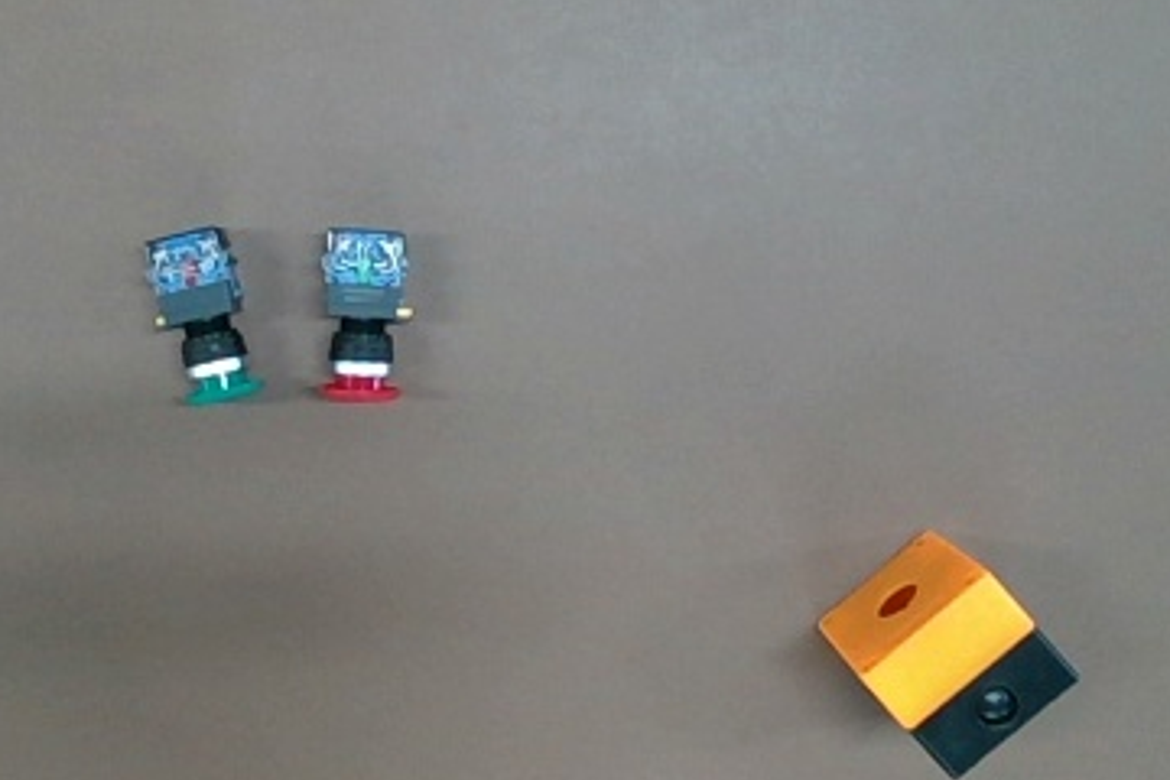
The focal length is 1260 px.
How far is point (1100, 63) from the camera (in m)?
0.571
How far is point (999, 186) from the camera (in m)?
0.580
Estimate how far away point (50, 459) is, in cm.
60.8
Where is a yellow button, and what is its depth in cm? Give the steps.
Pixel: (931, 619)
Opposite edges: (862, 681), (987, 572)
Apparent size = sqrt((987 - 862)^2 + (681 - 572)^2) = 166 px
Actual size ≈ 7.1 cm
Distance from the camera = focal length * actual size / apparent size = 1260 * 7.1 / 166 = 53.9 cm
